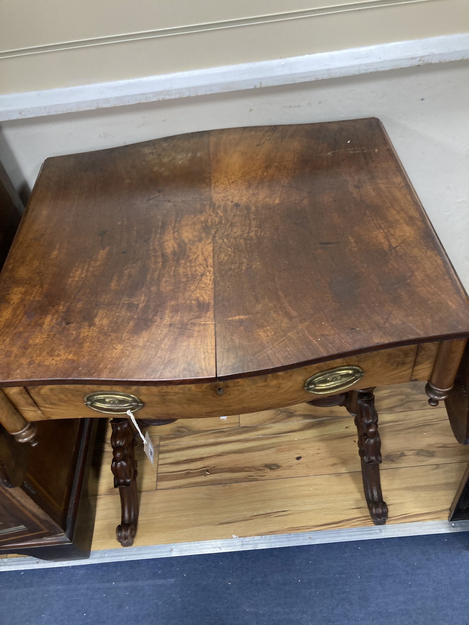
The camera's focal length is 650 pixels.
Estimate depth: the paper auction tag at column 145, row 439. Give it in cm. Leave out the unit. Answer: 114.5
What's the range from the camera to the wooden foot of leg at column 368, row 450? Give it in cm. Leave out the unit. Answer: 135.5
The drawer front — depth? Give it in cm. Leave out the unit. Answer: 94.4
Distance of the spot at pixel column 75, row 210 from the lens? Give it in cm. Leave out the unit. Answer: 112.2
